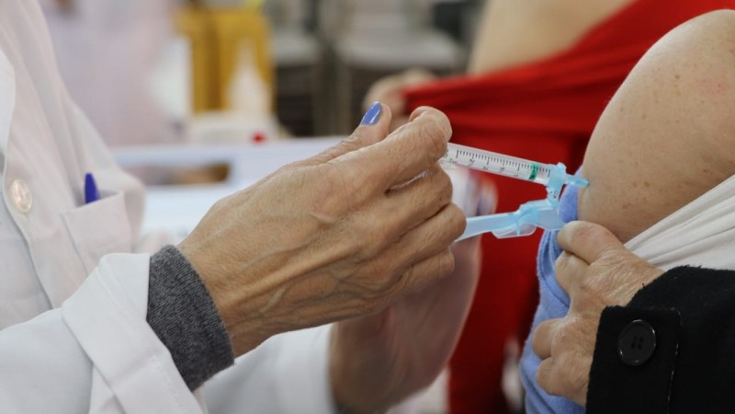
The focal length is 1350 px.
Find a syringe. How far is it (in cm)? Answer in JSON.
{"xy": [503, 165], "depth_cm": 50.2}
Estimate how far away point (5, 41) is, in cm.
52.3
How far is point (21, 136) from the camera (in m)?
0.511
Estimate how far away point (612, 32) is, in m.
0.642
